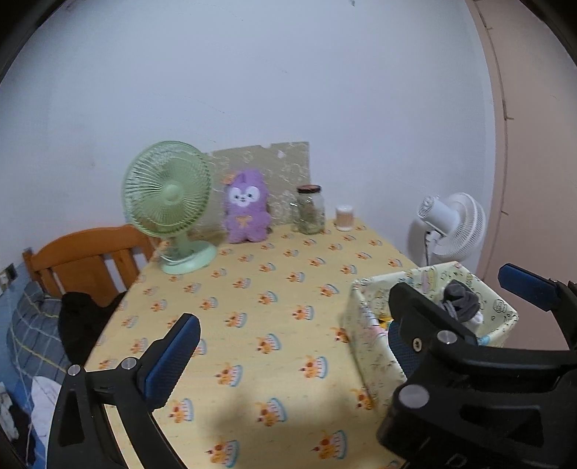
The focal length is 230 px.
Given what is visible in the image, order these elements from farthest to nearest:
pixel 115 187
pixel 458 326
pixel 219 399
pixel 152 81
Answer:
pixel 115 187
pixel 152 81
pixel 219 399
pixel 458 326

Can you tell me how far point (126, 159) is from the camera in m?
0.606

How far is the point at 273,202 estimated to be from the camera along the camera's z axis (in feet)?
2.496

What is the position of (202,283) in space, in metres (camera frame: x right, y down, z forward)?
(-0.195, 0.109, 0.483)

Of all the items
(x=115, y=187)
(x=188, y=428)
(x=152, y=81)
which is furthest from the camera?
(x=115, y=187)

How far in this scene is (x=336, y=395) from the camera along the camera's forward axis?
0.720 ft

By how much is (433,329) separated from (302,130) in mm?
728

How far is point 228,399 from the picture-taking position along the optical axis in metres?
0.222

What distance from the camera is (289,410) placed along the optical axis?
207 millimetres

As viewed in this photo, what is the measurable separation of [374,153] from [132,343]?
0.890m

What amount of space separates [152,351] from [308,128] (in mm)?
743

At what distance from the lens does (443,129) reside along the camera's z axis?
743mm

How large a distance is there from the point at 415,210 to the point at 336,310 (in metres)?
0.713

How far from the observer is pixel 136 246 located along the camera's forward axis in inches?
27.17

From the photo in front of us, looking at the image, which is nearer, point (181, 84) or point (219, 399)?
point (219, 399)

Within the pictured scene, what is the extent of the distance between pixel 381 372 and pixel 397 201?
0.790 meters

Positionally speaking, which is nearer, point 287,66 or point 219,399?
point 219,399

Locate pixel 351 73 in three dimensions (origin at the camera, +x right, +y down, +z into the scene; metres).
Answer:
(0.215, -0.572, 0.630)

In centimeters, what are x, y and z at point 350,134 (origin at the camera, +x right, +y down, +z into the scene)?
(21.3, -35.0, 71.4)

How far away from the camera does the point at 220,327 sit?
35.0 cm

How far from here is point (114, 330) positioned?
327 millimetres

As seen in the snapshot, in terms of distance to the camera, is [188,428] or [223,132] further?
[223,132]

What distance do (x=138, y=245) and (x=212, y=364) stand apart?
617 millimetres
